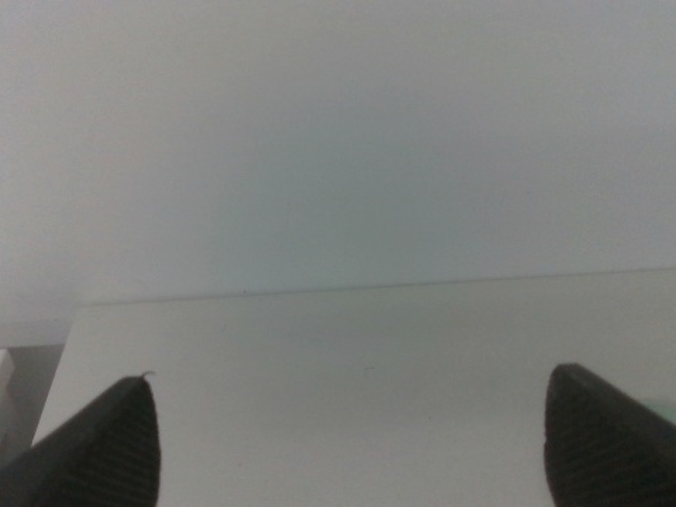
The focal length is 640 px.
Q: The spot at x=672, y=427 and the pale wall at x=331, y=141: which one is nearer to the camera?
A: The spot at x=672, y=427.
Q: Measure the straight-line distance from the pale wall at x=331, y=141 to the spot at x=476, y=441.
A: Approximately 11.4 inches.
Q: I'd like to know how much farther the spot at x=390, y=316 is than the spot at x=396, y=99 from where the camera is.
A: Approximately 3.7 inches.
Q: between the spot at x=555, y=35 and the spot at x=478, y=285 which is further from camera
A: The spot at x=478, y=285.
Q: From the viewpoint of this shot, is the spot at x=342, y=147 under 10 inches away?
A: No.
